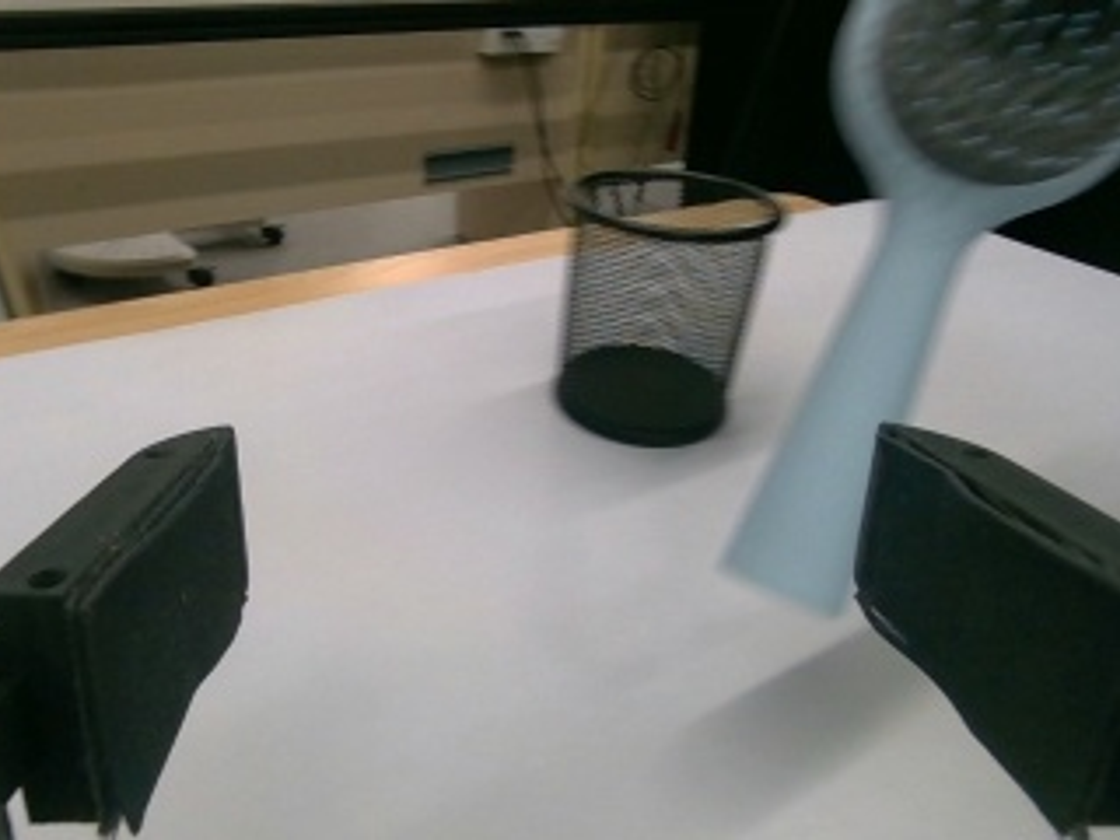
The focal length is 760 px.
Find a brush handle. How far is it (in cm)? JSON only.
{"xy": [792, 551], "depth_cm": 18.3}
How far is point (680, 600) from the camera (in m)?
0.257
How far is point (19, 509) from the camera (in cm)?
29.0
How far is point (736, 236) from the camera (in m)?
0.286
